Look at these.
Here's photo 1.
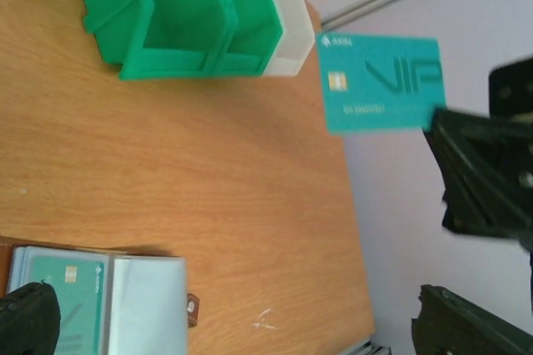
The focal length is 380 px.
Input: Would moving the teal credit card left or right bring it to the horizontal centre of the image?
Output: Left.
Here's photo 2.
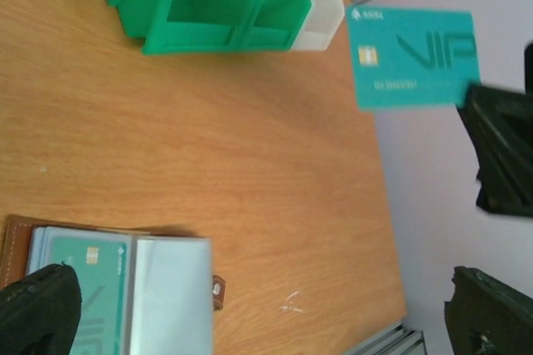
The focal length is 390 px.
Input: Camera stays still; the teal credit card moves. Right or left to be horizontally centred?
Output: Left.
